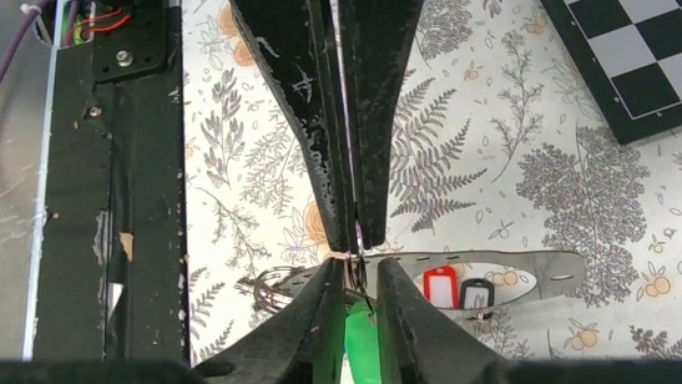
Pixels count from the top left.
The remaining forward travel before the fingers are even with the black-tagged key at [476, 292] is 10 centimeters.
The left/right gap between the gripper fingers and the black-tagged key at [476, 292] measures 8 centimeters right.
